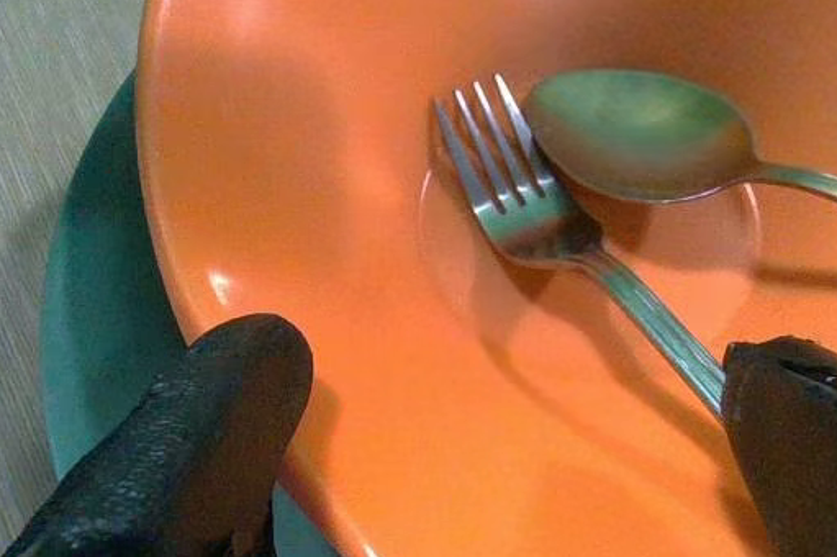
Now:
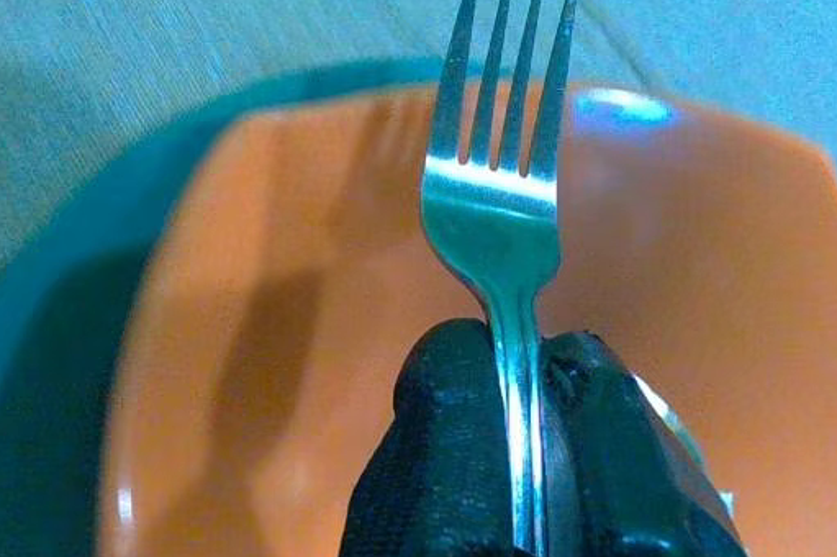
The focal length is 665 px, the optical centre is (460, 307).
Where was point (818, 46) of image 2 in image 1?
out of view
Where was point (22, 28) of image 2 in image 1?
out of view
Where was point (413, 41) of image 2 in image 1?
out of view
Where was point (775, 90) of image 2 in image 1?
out of view
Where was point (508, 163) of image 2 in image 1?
moved
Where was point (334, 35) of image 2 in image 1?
out of view
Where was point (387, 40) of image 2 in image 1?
out of view
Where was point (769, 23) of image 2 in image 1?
out of view
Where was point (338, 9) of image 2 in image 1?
out of view
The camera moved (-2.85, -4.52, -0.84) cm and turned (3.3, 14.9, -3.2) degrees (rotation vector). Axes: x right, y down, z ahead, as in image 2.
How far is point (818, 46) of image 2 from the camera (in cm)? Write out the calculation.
Same point in image 1: out of view, so can't triangulate
Depth ≈ 32.3 cm
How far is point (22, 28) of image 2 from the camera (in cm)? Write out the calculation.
Same point in image 1: out of view, so can't triangulate
Depth ≈ 18.5 cm
